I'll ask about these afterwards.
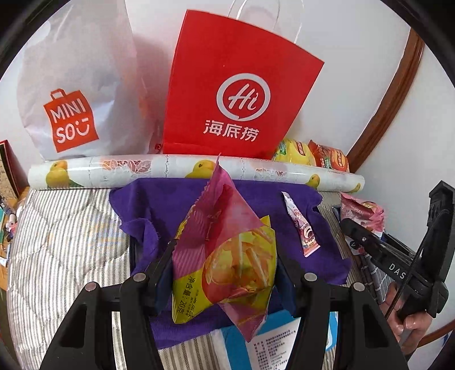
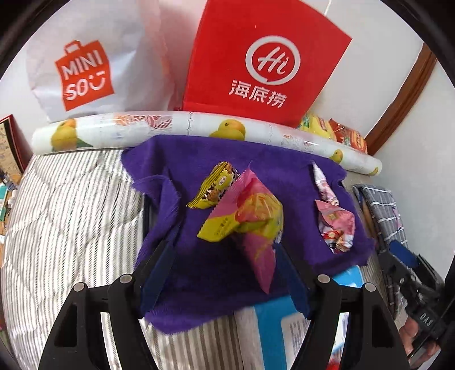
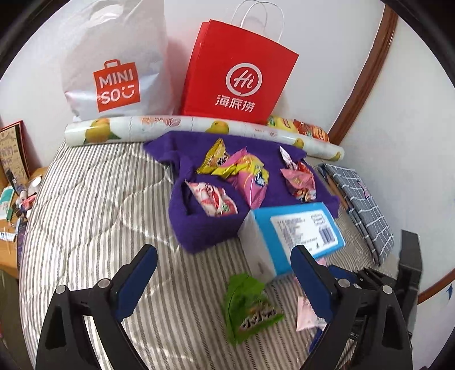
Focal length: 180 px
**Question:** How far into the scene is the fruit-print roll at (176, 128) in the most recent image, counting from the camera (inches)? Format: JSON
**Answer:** {"estimate_in": 12.8}

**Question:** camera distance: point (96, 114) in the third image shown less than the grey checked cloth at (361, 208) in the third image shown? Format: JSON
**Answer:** {"estimate": true}

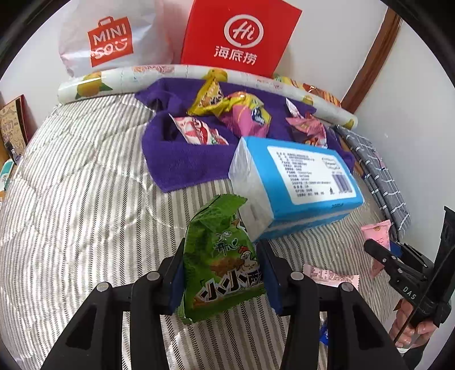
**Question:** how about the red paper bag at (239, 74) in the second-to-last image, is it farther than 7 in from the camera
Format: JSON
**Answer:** {"estimate": true}

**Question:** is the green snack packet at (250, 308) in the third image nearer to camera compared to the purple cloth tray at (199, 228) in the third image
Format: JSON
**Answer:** {"estimate": true}

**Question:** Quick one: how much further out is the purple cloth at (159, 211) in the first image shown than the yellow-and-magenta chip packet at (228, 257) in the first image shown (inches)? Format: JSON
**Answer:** {"estimate_in": 6.5}

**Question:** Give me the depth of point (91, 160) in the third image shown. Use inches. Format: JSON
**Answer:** {"estimate_in": 10.0}

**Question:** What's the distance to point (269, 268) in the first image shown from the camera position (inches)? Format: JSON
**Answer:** {"estimate_in": 3.1}

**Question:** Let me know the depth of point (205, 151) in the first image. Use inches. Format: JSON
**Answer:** {"estimate_in": 12.5}

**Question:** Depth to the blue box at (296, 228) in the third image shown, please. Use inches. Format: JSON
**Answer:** {"estimate_in": 8.4}

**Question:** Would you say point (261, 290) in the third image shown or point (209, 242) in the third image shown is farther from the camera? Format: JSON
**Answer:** {"estimate": "point (209, 242) in the third image shown"}

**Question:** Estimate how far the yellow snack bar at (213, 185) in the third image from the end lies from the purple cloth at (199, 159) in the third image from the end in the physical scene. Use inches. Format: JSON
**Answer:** {"estimate_in": 2.8}

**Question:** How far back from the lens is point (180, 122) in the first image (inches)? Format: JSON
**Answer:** {"estimate_in": 10.3}

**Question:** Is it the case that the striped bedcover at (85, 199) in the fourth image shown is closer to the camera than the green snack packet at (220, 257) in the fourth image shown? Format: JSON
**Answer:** {"estimate": false}

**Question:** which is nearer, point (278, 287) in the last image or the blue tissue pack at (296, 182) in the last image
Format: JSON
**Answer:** {"estimate": "point (278, 287) in the last image"}

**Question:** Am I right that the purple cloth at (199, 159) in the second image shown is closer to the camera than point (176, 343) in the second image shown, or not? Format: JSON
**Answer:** {"estimate": false}

